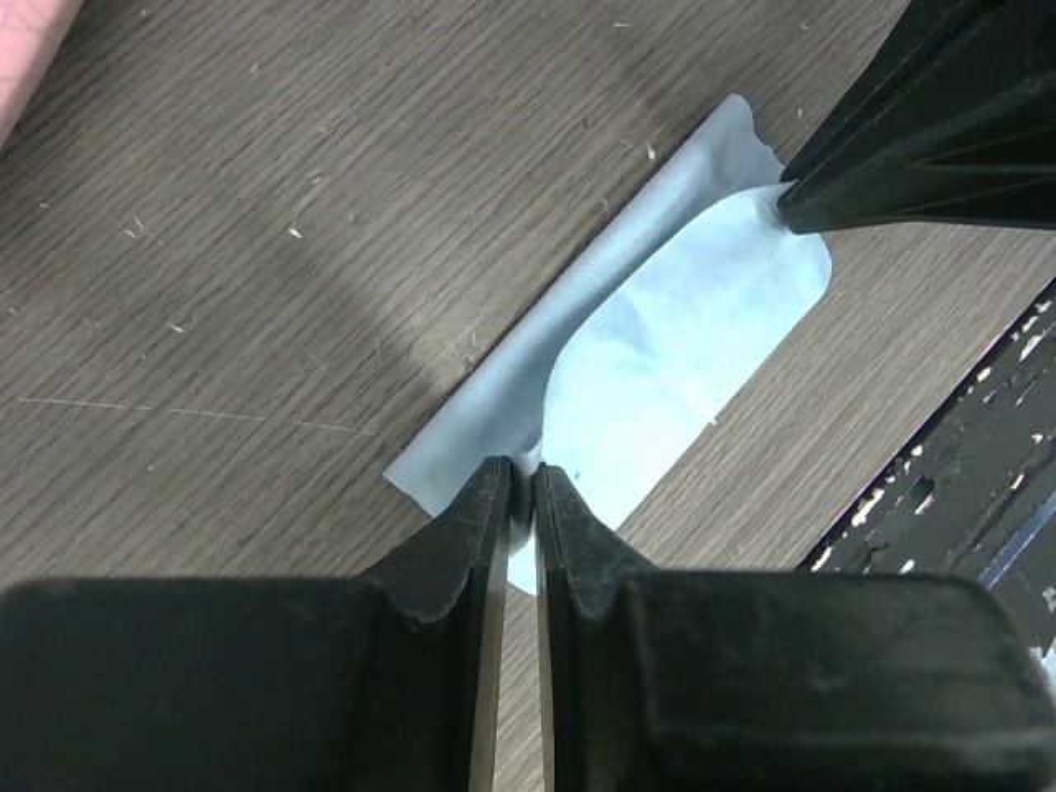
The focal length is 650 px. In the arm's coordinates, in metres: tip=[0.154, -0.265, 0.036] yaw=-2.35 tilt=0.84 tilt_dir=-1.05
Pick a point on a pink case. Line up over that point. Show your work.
Pink case: at (35, 25)
Where the gripper would land: (493, 455)
Error right in the picture ≈ -0.082 m
Error up in the picture ≈ 0.075 m
Picture right, in the arm's axes = (cos(yaw), sin(yaw)) = (cos(-2.35), sin(-2.35)) = (-0.703, -0.711)
Picture up, in the arm's axes = (-sin(yaw), cos(yaw)) = (0.711, -0.703)
Move = error right * picture right + error up * picture up = -0.082 * (-0.703, -0.711) + 0.075 * (0.711, -0.703) = (0.111, 0.006) m
Goal = tip + move = (0.154, -0.265) + (0.111, 0.006) = (0.265, -0.259) m
Distance to move = sqrt(0.111^2 + 0.006^2) = 0.111 m
Lined up to begin with (within 0.02 m)? 0.111 >= 0.02, so no
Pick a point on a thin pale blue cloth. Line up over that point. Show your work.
Thin pale blue cloth: at (624, 362)
Where the gripper would land: (493, 455)
Error right in the picture ≈ 0.035 m
Error up in the picture ≈ 0.025 m
Picture right, in the arm's axes = (cos(yaw), sin(yaw)) = (cos(-2.35), sin(-2.35)) = (-0.703, -0.711)
Picture up, in the arm's axes = (-sin(yaw), cos(yaw)) = (0.711, -0.703)
Move = error right * picture right + error up * picture up = 0.035 * (-0.703, -0.711) + 0.025 * (0.711, -0.703) = (-0.007, -0.042) m
Goal = tip + move = (0.154, -0.265) + (-0.007, -0.042) = (0.147, -0.307) m
Distance to move = sqrt((-0.007)^2 + (-0.042)^2) = 0.043 m
Lined up to begin with (within 0.02 m)? 0.043 >= 0.02, so no
